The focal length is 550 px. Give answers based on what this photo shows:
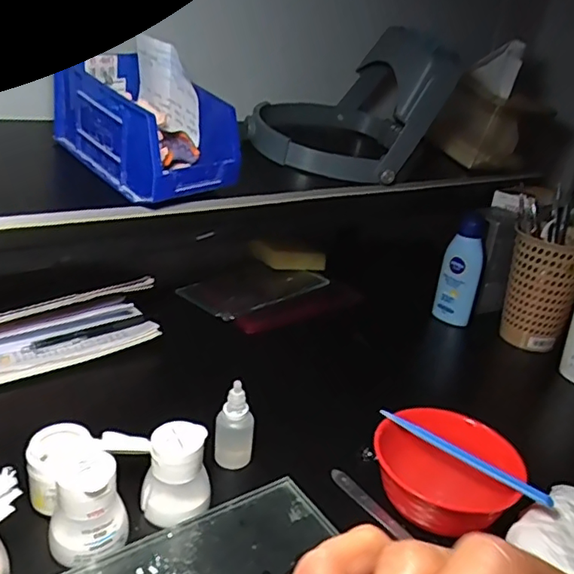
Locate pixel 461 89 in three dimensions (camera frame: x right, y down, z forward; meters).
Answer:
(0.247, -0.280, 0.782)

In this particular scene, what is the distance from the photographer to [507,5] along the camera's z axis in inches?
38.46

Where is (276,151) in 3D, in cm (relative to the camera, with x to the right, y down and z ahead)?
(-1.3, -15.7, 63.8)

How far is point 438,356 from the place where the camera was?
0.769 meters

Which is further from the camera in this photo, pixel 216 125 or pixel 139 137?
pixel 216 125

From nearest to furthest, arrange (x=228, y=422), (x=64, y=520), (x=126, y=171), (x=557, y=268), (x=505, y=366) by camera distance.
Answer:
(x=64, y=520), (x=228, y=422), (x=126, y=171), (x=557, y=268), (x=505, y=366)

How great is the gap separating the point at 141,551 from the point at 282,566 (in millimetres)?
95

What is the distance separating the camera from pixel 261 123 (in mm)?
653

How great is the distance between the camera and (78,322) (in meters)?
0.604

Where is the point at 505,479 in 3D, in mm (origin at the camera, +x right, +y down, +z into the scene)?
(156, 138, 394)

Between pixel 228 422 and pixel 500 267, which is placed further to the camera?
pixel 500 267

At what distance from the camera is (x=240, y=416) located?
443mm

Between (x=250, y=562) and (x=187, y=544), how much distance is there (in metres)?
0.044

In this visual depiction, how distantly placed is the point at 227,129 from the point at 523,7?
2.685ft

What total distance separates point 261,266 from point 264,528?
471 mm

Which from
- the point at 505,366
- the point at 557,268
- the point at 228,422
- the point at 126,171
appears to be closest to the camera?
the point at 228,422

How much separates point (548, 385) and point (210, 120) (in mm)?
499

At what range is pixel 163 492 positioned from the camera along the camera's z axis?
15.87 inches

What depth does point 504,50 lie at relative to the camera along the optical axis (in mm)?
781

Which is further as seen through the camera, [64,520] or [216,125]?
[216,125]

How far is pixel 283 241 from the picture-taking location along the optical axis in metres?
0.824

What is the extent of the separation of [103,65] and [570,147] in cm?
88.5

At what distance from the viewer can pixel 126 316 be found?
0.646 metres
